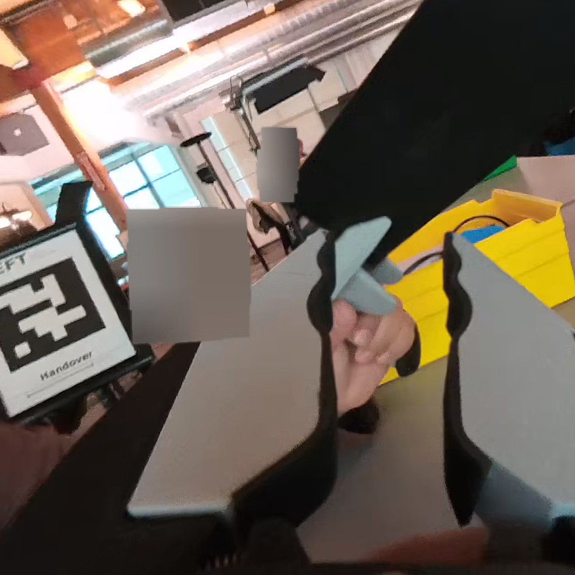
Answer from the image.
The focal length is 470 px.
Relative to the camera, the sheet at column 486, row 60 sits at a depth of 17.9 centimetres.
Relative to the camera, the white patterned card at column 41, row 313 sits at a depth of 90.4 centimetres.
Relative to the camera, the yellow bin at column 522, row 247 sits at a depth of 41.8 centimetres.
